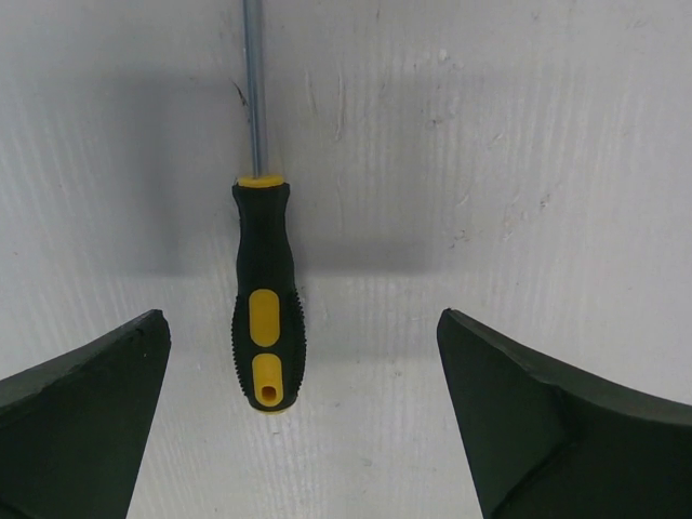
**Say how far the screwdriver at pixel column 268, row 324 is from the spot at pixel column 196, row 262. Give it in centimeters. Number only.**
3.8

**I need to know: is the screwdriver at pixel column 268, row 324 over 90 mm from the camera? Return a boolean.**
true

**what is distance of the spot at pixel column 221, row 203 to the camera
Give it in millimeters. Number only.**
153

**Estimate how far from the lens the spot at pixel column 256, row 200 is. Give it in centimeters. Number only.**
13.8

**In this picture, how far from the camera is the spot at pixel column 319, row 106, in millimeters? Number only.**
144

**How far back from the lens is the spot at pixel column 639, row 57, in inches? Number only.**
5.9

